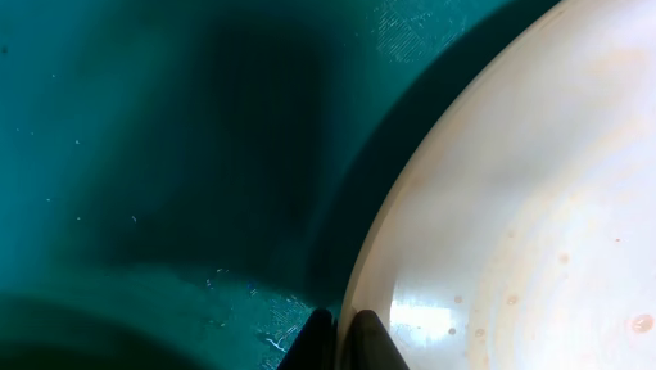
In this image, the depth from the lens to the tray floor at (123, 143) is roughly 8.6 centimetres.
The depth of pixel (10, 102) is 8.2 centimetres.
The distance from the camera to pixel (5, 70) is 8.0 centimetres.
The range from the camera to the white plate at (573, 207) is 9.6 centimetres.
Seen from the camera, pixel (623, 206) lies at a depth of 9.7 centimetres.
